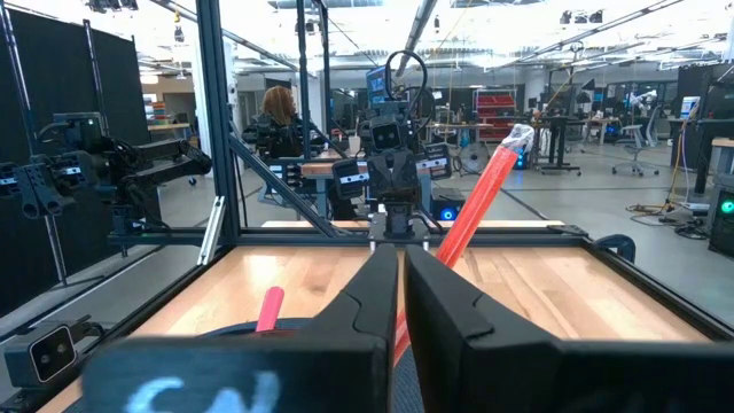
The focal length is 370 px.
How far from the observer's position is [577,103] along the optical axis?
457.3 centimetres

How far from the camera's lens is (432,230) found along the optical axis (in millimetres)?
819

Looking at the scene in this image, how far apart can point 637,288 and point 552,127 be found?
450.9cm

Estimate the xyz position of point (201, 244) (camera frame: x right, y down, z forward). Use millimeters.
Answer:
(-367, 87, 826)

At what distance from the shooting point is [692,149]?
135.03 inches

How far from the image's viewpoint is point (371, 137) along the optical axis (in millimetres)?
586

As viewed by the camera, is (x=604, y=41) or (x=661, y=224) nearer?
(x=661, y=224)

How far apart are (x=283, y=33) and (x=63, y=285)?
315.7 cm

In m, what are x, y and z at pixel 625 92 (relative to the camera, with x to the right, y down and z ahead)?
(3.231, -1.410, 4.556)

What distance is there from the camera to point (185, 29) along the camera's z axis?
4.161m

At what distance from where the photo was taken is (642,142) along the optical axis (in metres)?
4.513

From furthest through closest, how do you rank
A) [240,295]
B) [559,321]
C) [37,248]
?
[37,248]
[240,295]
[559,321]

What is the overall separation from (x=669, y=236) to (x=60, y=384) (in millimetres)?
3872

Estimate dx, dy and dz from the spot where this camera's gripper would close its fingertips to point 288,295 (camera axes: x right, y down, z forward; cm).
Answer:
(-13.7, 12.8, 49.7)

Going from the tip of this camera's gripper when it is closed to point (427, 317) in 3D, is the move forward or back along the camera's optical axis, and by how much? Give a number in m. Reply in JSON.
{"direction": "back", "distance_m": 0.027}

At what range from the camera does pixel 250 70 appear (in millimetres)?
4229

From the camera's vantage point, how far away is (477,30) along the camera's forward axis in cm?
429.7

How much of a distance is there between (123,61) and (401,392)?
3.173m

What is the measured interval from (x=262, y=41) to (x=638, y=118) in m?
4.575

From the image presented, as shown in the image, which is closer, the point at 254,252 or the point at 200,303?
the point at 200,303

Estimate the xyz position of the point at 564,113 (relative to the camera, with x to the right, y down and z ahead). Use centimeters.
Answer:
(242.6, -113.1, 448.1)

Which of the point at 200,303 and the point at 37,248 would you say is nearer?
the point at 200,303

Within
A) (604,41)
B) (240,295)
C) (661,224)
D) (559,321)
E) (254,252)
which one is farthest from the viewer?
(604,41)

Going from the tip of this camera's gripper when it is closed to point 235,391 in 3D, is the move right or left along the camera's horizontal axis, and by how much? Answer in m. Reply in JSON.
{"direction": "left", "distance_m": 0.023}

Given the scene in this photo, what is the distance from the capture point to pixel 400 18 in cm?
413.6

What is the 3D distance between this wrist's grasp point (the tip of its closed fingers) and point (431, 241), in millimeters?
693

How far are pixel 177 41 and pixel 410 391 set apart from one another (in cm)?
479.6
